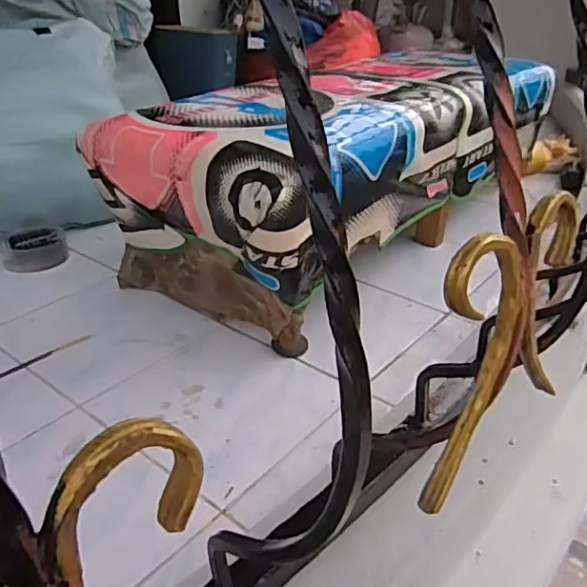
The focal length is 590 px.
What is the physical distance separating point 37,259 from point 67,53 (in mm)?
480

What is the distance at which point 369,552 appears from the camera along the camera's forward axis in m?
0.530

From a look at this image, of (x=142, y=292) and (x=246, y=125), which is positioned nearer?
(x=246, y=125)

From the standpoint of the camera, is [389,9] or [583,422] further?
[389,9]

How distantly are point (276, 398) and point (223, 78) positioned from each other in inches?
58.78

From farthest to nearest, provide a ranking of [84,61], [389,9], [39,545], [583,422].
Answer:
[389,9] > [84,61] > [583,422] > [39,545]

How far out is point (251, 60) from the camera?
2.176m

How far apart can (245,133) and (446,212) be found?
23.63 inches

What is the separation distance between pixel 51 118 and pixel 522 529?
1.239m

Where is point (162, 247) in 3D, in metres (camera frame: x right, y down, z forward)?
(-0.240, -0.085, 1.075)

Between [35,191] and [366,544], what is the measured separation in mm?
1151

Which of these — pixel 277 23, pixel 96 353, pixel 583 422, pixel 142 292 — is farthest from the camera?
pixel 142 292

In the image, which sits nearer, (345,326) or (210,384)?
(345,326)

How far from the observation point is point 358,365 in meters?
0.242

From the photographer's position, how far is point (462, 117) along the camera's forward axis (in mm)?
1197

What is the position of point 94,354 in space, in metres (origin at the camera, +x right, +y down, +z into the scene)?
(-0.344, 0.105, 1.016)

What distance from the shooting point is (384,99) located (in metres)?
1.123

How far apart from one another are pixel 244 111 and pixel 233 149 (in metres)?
0.191

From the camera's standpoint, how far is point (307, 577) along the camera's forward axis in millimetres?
514

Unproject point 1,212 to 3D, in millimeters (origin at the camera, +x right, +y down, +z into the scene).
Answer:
(-658, -181, 1324)

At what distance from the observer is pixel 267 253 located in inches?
33.18

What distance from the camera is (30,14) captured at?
5.016ft

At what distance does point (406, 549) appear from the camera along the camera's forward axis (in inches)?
21.03
